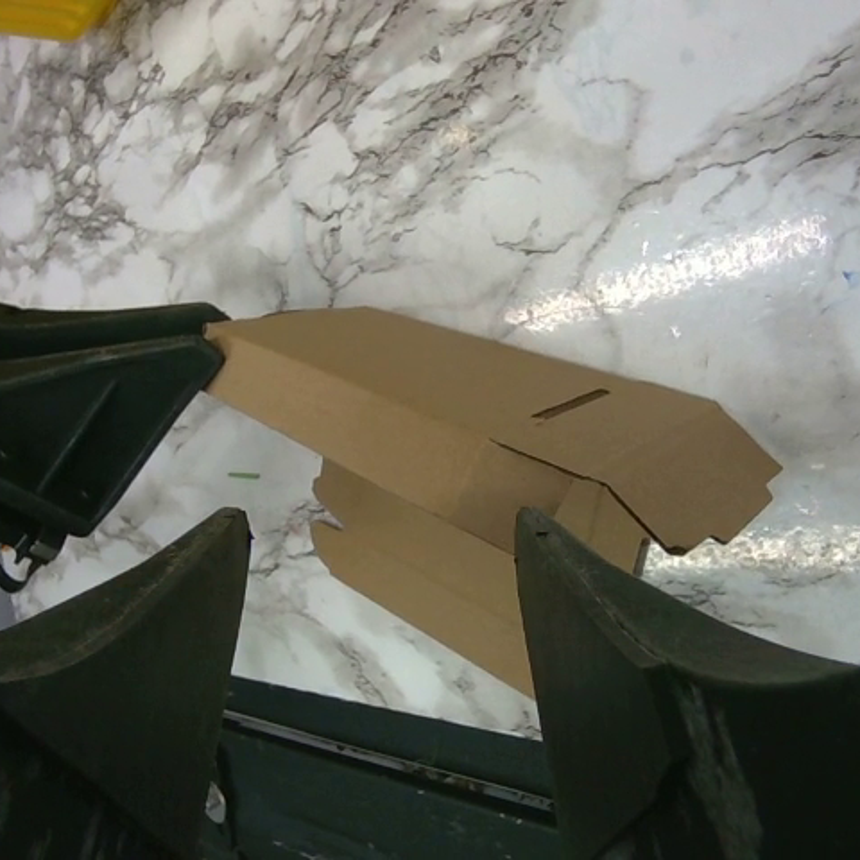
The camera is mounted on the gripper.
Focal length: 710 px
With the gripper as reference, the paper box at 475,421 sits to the right.
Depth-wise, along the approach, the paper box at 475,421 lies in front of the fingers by 1.6 in.
